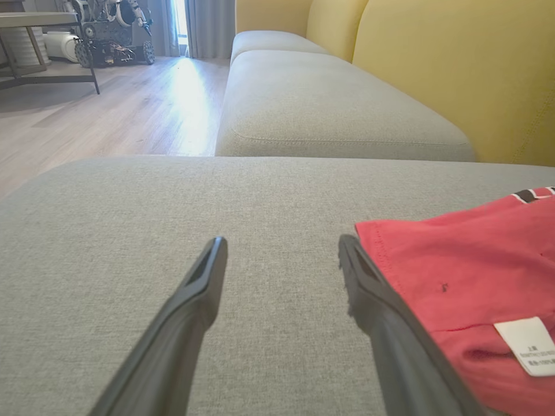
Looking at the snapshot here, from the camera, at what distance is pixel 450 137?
608 mm

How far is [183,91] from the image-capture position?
2.089 metres

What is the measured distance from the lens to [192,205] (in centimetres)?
27.3

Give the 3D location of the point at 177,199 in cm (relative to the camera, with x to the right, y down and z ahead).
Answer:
(-10.0, -0.9, 28.3)

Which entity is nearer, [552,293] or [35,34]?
[552,293]

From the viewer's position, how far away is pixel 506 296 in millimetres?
162

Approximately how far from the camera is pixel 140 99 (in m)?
1.844

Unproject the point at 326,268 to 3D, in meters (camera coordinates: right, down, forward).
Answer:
(0.037, 0.045, 0.208)

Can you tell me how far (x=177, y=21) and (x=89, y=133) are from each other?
8.030 ft

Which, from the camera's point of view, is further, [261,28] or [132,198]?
[261,28]

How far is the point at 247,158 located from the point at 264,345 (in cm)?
27.6

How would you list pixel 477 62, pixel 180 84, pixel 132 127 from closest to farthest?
1. pixel 477 62
2. pixel 132 127
3. pixel 180 84

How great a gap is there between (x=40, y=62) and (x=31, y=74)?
0.604 ft

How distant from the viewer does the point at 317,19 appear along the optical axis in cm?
208.9

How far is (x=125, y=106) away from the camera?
1.724 meters

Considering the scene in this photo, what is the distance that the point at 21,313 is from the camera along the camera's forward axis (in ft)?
0.570

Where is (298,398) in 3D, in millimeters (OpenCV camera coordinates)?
(10, 98, 139)

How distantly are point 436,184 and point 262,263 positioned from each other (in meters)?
0.237

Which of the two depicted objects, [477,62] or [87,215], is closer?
[87,215]

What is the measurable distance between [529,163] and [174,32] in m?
3.580

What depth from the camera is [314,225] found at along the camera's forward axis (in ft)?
0.817

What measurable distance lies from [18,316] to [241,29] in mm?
2869

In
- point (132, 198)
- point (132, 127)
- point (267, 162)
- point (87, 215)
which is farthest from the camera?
point (132, 127)
